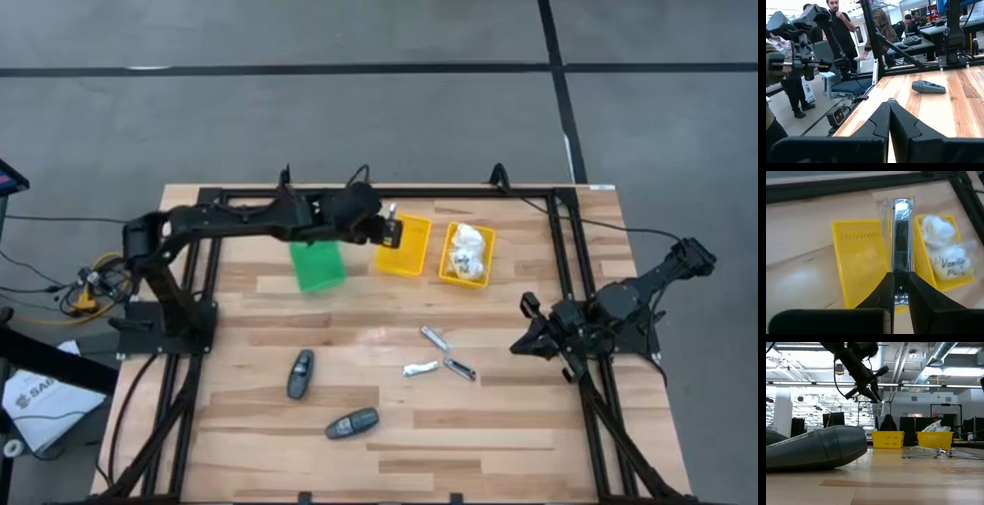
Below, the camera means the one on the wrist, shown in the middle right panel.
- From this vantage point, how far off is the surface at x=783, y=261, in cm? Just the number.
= 24
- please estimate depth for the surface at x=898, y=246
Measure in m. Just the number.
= 0.11
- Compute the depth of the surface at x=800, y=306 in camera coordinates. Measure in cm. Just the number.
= 23
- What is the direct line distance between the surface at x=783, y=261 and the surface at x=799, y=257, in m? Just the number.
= 0.02
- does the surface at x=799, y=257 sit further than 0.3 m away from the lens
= No
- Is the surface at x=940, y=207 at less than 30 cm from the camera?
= No
